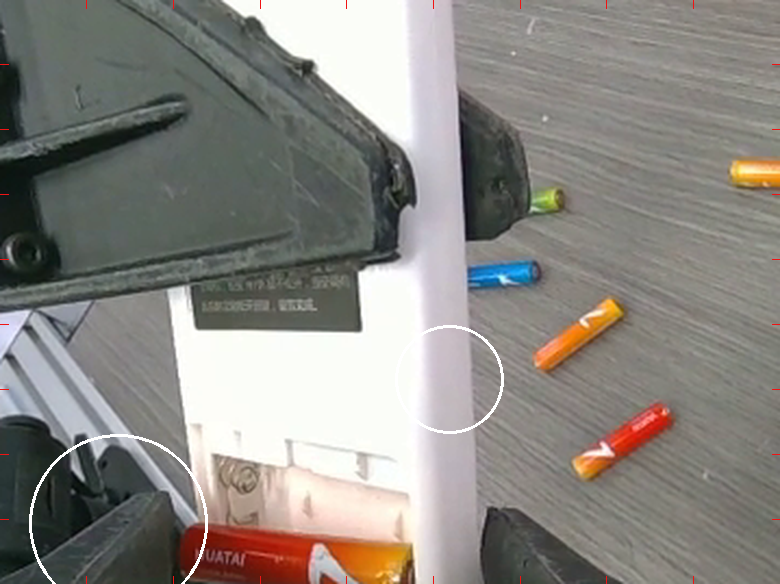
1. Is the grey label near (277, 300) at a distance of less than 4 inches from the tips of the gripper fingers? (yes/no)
yes
